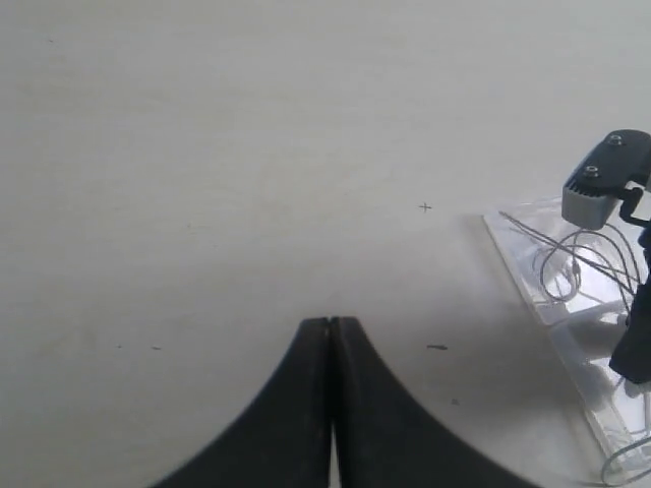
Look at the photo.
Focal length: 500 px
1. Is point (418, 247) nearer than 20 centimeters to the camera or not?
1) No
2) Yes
1)
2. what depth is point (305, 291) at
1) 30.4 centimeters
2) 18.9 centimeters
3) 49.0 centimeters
1)
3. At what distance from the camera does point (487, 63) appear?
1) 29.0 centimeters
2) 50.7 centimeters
2)
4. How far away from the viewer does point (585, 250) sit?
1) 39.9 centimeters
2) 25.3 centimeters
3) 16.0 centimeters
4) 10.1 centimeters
1)
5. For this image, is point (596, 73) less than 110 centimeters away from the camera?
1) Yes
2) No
1)
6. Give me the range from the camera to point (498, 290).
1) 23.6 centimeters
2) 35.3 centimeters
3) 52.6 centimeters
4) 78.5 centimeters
2)
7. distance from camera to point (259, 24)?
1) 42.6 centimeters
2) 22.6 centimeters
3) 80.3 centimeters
1)
